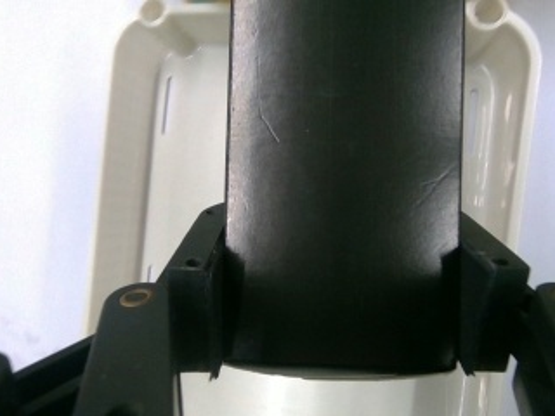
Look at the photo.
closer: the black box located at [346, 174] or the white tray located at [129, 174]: The black box
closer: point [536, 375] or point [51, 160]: Point [536, 375]
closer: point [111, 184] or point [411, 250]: Point [411, 250]
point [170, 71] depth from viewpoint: 0.231 meters
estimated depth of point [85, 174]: 0.246 meters
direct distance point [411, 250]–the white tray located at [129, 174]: 0.184 meters
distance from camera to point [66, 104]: 0.249 meters
